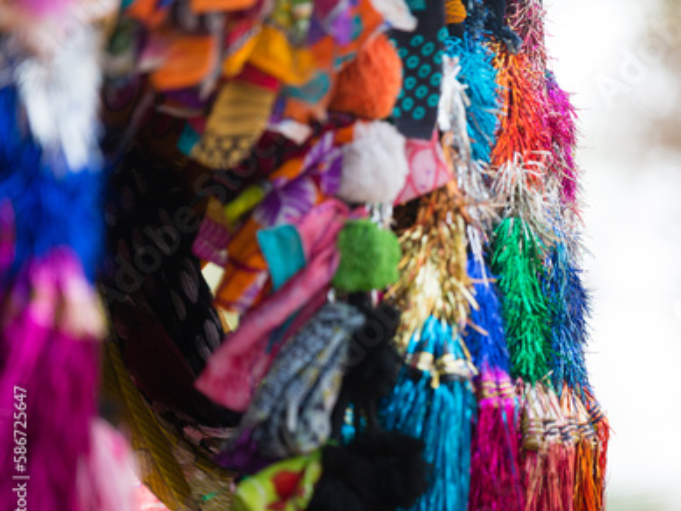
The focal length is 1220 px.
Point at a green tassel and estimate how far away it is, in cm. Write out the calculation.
Position in the image: (522, 298)
Opposite edges: (512, 217), (534, 382)
Span in pixels = √((534 - 512)² + (382 - 217)²) = 166 px
Actual span ≈ 9.1 cm
Distance from the camera = focal length × actual span / span in pixels = 1220 × 9.1 / 166 = 66.9 cm
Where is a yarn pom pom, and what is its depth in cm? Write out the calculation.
Position in the image: (370, 83)
Opposite edges: (351, 112), (391, 42)
Span in pixels = √((391 - 351)² + (112 - 42)²) = 81 px
Actual span ≈ 3.8 cm
Distance from the camera = focal length × actual span / span in pixels = 1220 × 3.8 / 81 = 57.2 cm
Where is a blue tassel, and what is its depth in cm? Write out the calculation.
Position in the image: (568, 319)
Opposite edges: (561, 240), (573, 387)
Span in pixels = √((573 - 561)² + (387 - 240)²) = 147 px
Actual span ≈ 8.4 cm
Distance from the camera = focal length × actual span / span in pixels = 1220 × 8.4 / 147 = 69.7 cm
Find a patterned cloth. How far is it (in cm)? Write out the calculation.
Position in the image: (300, 389)
Opposite edges: (259, 455), (349, 305)
Span in pixels = √((349 - 259)² + (455 - 305)²) = 175 px
Actual span ≈ 8.0 cm
Distance from the camera = focal length × actual span / span in pixels = 1220 × 8.0 / 175 = 55.8 cm
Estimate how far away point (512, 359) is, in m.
0.664
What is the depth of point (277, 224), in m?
0.567
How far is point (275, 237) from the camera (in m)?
0.563
